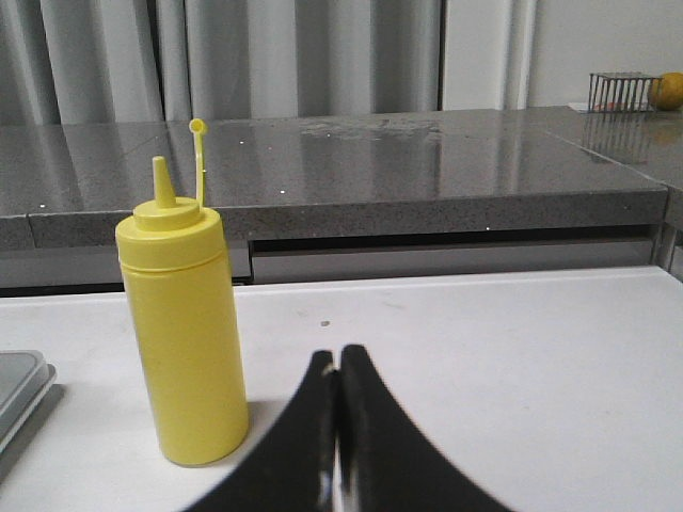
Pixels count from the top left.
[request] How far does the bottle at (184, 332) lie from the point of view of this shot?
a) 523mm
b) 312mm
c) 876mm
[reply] b
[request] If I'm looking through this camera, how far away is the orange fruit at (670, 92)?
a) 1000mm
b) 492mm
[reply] a
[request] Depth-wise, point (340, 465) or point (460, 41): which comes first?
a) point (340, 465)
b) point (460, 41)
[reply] a
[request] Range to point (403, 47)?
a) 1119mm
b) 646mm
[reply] a
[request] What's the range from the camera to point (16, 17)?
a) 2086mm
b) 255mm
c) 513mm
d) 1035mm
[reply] d
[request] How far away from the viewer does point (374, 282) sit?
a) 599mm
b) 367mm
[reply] a
